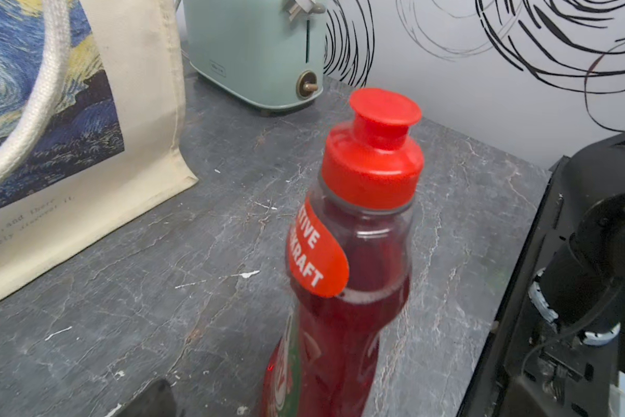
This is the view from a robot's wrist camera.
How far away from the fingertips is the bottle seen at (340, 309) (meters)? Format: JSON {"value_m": 0.021}
